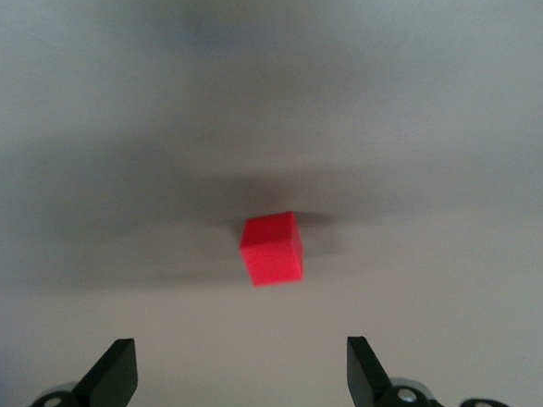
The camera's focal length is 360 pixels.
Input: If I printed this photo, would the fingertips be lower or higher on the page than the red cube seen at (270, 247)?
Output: lower
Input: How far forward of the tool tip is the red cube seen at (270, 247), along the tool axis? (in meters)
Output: approx. 0.073m
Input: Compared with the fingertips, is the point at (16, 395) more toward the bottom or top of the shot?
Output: bottom
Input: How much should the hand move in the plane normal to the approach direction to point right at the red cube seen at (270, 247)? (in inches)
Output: right: 0.6in, then up: 1.1in
